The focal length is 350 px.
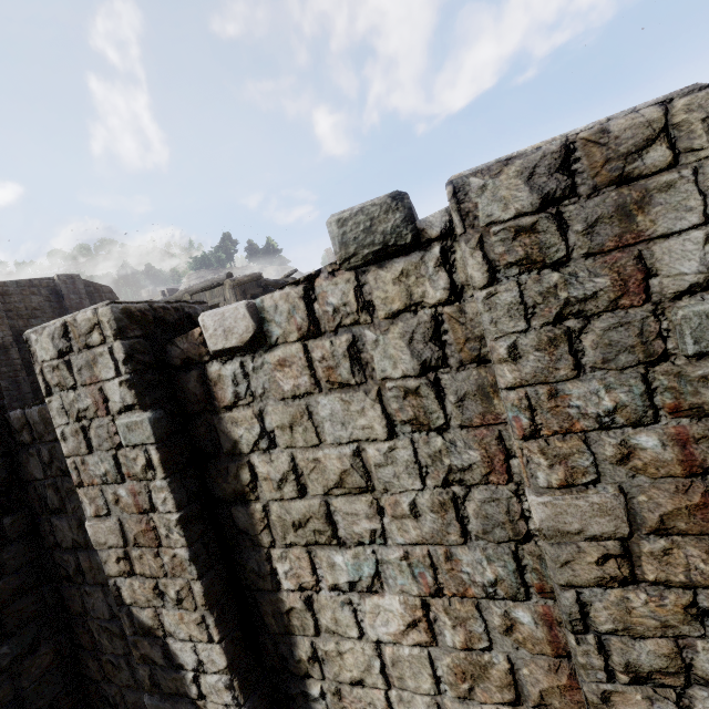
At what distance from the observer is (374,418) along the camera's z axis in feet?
9.62

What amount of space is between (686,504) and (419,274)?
2107 millimetres

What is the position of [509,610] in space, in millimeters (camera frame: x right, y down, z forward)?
(1226, 2035, 2812)

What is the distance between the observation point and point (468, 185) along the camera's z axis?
2105 mm

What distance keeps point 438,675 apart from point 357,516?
1544mm

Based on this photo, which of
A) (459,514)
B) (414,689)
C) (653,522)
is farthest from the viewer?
(414,689)

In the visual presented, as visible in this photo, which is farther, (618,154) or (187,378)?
(187,378)

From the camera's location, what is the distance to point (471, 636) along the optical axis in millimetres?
2945

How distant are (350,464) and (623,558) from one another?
192 cm

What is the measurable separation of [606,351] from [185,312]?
388 centimetres

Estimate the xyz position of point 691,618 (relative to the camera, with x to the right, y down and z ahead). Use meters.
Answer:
(1.97, 1.54, 2.07)

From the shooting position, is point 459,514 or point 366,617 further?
point 366,617

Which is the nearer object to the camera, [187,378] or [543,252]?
[543,252]

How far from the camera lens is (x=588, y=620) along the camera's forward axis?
225 cm

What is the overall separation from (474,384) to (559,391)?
0.63 meters

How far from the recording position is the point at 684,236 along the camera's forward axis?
6.00 feet

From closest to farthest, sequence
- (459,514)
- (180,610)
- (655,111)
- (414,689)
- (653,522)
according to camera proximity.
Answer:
(655,111) < (653,522) < (459,514) < (414,689) < (180,610)

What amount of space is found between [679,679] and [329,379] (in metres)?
2.92

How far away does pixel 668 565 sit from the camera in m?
2.07

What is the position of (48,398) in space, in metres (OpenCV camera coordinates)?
(-3.11, 0.44, 3.60)

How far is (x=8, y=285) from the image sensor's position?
67.1ft

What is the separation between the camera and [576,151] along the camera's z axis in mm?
1919

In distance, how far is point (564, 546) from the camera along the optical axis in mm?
2230
